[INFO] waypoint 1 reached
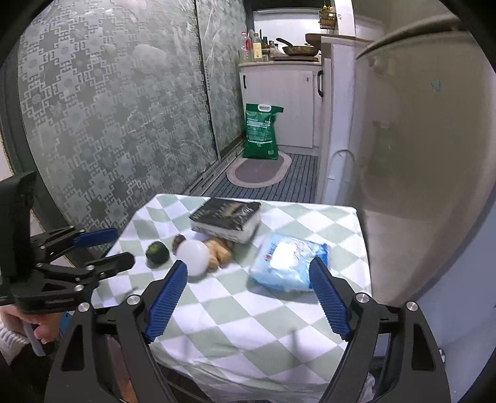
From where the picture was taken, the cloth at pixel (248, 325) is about fourteen centimetres away.
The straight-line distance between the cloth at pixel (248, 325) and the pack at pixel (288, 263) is seven centimetres.
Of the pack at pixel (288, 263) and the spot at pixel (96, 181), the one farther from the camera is the spot at pixel (96, 181).
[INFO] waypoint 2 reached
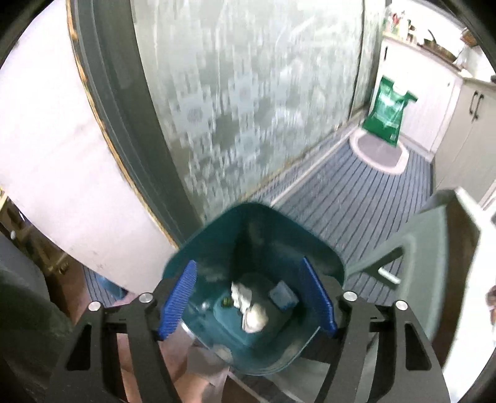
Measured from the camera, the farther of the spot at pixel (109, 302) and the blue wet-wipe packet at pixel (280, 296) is the spot at pixel (109, 302).
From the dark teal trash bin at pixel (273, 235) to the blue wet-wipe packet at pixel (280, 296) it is twenty-one centimetres.
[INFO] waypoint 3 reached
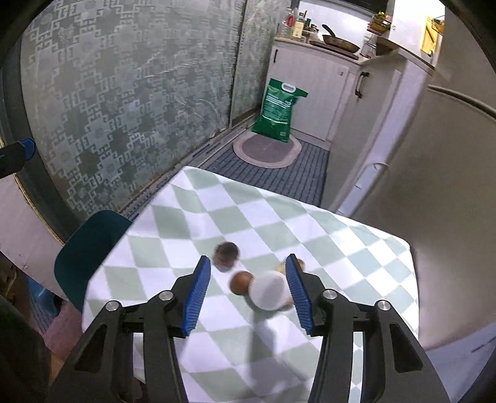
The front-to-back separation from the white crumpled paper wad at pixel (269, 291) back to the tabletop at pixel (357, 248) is five centimetres.
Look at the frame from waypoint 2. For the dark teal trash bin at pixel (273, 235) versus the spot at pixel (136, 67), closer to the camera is the spot at pixel (136, 67).
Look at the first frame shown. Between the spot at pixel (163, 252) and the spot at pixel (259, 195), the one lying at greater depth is the spot at pixel (259, 195).
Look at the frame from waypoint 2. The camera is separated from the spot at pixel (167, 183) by twenty-nine centimetres.
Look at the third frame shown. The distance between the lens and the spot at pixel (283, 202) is twenty centimetres.
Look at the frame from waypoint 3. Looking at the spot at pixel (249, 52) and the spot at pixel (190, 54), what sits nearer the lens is the spot at pixel (190, 54).
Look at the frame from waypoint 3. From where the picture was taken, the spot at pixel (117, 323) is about five centimetres away.
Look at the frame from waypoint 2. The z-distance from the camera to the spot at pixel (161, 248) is thirty-two centimetres.
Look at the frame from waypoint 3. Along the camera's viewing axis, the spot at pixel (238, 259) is seventeen centimetres out.
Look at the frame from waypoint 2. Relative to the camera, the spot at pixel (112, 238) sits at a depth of twenty-two centimetres.
